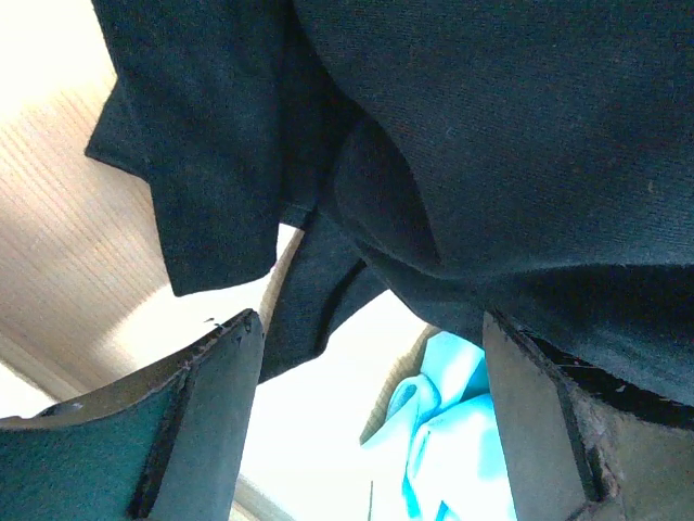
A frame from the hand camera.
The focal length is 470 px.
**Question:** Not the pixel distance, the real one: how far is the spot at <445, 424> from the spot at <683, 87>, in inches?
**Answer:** 7 inches

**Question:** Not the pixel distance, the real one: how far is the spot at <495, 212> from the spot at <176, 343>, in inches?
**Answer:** 5 inches

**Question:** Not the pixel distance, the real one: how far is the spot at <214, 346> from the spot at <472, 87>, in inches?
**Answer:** 3 inches

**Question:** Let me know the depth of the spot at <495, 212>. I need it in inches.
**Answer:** 4 inches

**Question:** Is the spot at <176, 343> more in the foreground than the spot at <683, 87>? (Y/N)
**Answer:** N

